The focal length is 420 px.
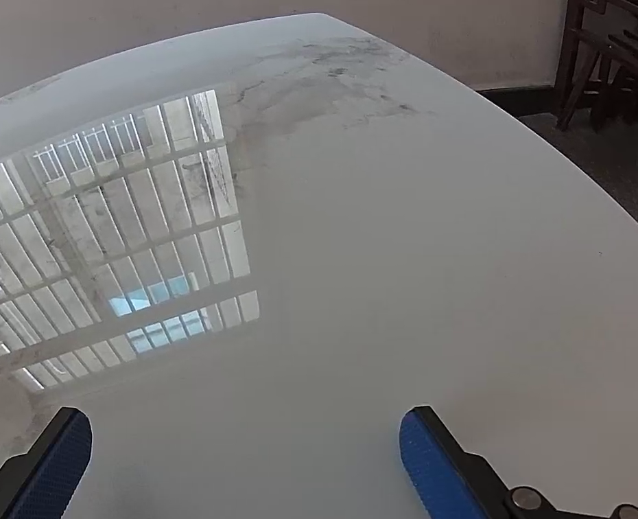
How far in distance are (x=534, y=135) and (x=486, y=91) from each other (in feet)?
4.84

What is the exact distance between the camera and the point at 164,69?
372mm

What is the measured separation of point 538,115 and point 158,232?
2005 mm

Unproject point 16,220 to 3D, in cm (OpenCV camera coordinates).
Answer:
(-17.9, -2.8, 20.6)

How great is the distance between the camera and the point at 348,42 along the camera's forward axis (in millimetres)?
404

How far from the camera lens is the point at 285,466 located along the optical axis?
11.4 cm

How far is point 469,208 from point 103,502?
19.8cm

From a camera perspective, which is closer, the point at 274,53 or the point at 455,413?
the point at 455,413

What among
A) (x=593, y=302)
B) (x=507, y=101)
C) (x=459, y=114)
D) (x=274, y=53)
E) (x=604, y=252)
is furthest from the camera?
(x=507, y=101)

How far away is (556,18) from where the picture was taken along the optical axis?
1.39m

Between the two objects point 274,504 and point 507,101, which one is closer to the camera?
point 274,504

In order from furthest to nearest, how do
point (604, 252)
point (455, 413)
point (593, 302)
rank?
point (604, 252) > point (593, 302) > point (455, 413)

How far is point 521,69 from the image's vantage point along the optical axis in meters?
1.51

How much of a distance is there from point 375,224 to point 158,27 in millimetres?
1036

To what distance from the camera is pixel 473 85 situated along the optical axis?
1467mm

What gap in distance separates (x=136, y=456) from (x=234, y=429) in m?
0.03

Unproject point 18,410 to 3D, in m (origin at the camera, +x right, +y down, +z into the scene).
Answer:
(-0.110, 0.055, 0.120)

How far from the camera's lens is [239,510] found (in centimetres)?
10.3

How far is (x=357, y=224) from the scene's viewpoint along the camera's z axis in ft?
0.63

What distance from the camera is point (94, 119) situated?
29.9cm

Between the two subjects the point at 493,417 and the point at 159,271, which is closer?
the point at 493,417

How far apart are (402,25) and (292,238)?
129.8 centimetres

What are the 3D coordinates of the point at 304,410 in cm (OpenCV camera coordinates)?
(-0.4, 4.7, 12.8)
